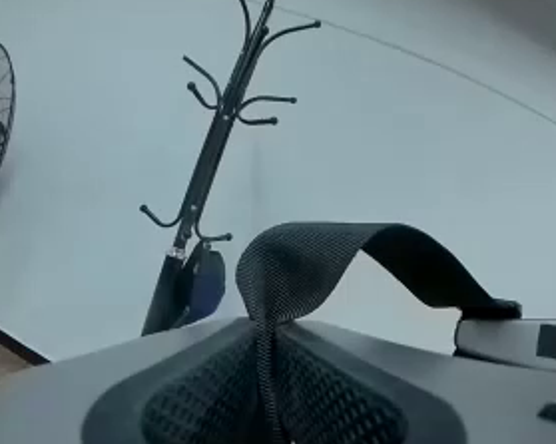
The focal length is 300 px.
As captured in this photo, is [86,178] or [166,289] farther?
[86,178]

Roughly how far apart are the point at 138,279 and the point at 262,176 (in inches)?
30.29

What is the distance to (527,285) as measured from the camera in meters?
1.55

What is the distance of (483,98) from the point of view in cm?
149.8

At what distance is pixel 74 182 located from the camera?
1.31 meters

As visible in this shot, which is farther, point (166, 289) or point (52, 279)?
point (52, 279)

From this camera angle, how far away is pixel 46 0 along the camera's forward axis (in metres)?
1.24

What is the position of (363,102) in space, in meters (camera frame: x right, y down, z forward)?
(0.446, -0.604, 1.434)

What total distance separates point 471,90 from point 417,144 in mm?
536

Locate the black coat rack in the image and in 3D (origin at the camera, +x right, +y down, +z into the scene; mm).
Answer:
(224, 116), at (-148, -288, 781)

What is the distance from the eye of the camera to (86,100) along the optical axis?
1.30 m

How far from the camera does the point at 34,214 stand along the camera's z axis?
1302mm

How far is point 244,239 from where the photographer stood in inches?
54.75

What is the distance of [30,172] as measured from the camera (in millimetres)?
1290

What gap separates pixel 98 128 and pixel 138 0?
78.1cm

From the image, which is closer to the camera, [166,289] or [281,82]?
[166,289]

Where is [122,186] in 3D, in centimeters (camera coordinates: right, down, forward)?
(-74.7, -15.8, 133.8)

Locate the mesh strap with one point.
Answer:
(287, 265)

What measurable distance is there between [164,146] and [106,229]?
0.50 m
